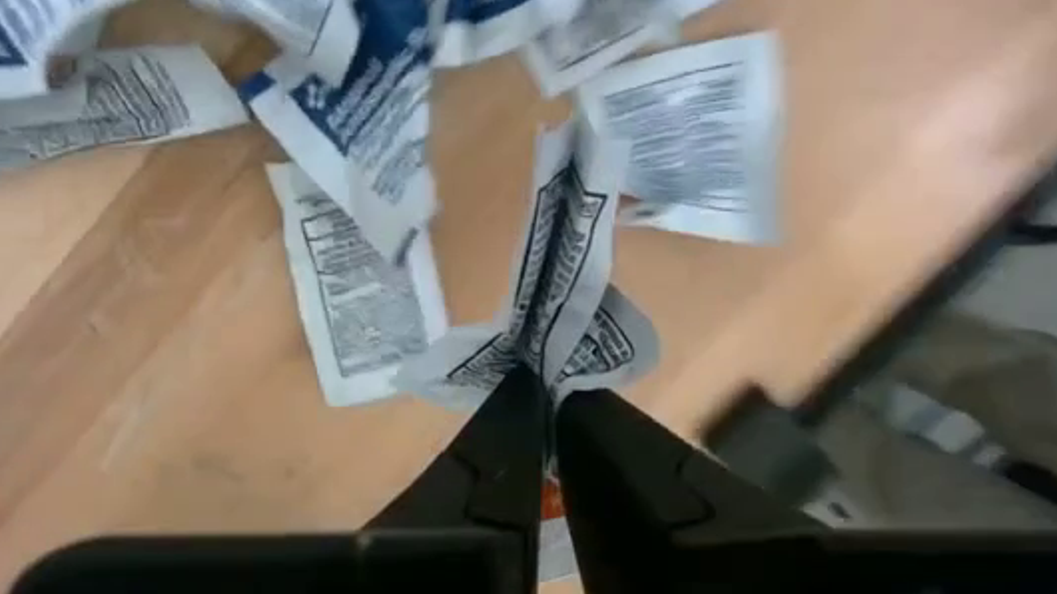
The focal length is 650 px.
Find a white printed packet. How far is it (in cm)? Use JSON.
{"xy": [683, 104], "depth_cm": 14.1}
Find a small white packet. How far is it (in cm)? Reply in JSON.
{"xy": [371, 301], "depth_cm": 14.3}
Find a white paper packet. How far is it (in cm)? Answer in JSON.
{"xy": [150, 94], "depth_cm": 11.5}
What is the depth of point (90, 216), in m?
0.122
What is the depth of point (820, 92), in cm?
15.4
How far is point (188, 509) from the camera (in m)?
0.153
